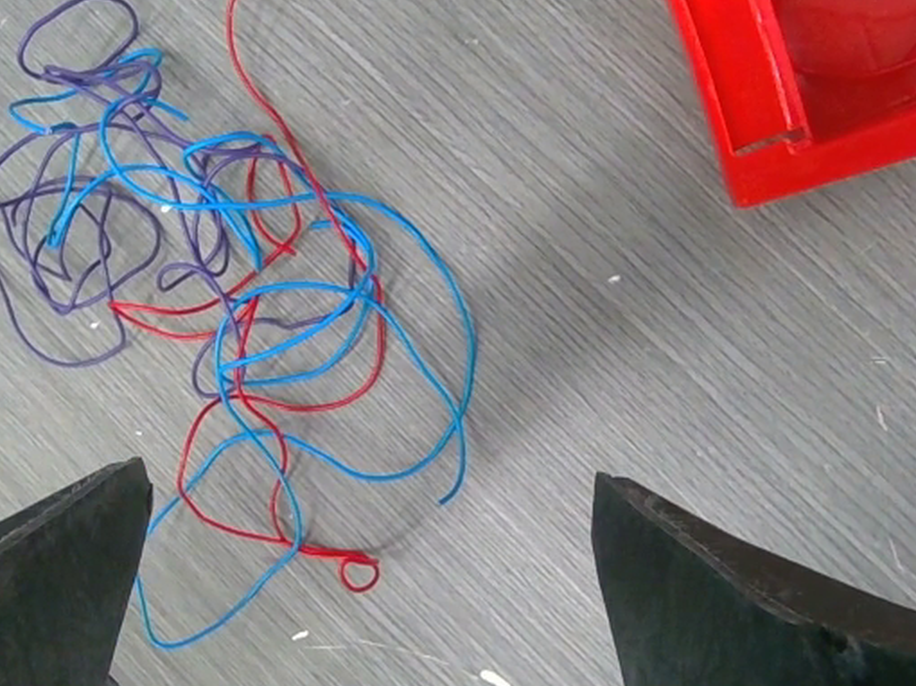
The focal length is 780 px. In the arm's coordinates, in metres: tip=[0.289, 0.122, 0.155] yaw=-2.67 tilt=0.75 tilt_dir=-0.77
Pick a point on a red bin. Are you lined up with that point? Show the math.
Red bin: pixel (871, 65)
Where the gripper would land if lowered straight down: (486, 377)
Offset right in the image ≈ 0.114 m
Offset up in the image ≈ 0.100 m
Image right, in the arm's axes = (cos(yaw), sin(yaw)) = (cos(-2.67), sin(-2.67)) = (-0.891, -0.454)
Image up, in the arm's axes = (-sin(yaw), cos(yaw)) = (0.454, -0.891)
Move = offset right × image right + offset up × image up = 0.114 × (-0.891, -0.454) + 0.100 × (0.454, -0.891) = (-0.056, -0.141) m
Goal = tip + move = (0.289, 0.122) + (-0.056, -0.141) = (0.233, -0.019) m
Distance to move = √((-0.056)² + (-0.141)²) = 0.152 m
Lined up (within 0.02 m)? 0.152 ≥ 0.02, so no
